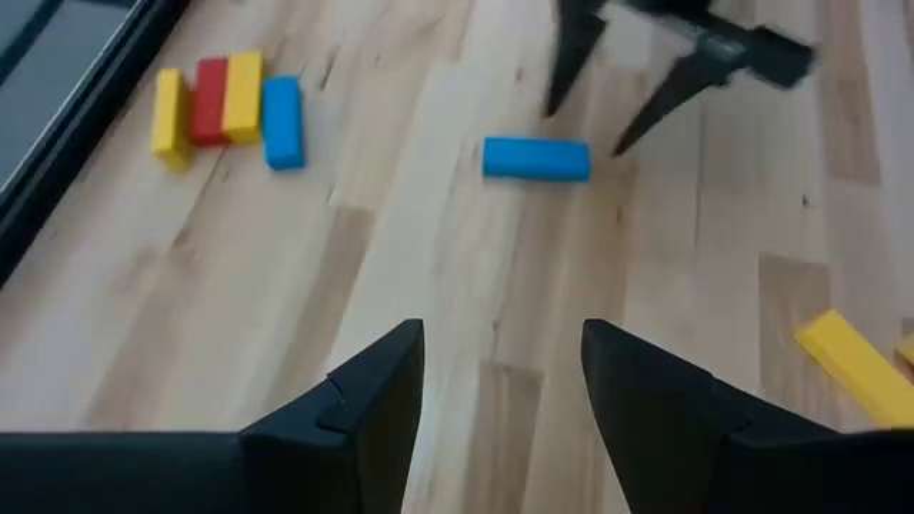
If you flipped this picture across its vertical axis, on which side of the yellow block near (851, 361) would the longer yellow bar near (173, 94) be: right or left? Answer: right
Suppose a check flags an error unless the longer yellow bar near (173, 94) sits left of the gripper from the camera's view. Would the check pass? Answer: yes
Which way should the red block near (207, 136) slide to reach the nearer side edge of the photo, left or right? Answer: left
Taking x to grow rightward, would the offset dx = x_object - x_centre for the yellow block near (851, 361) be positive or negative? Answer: positive
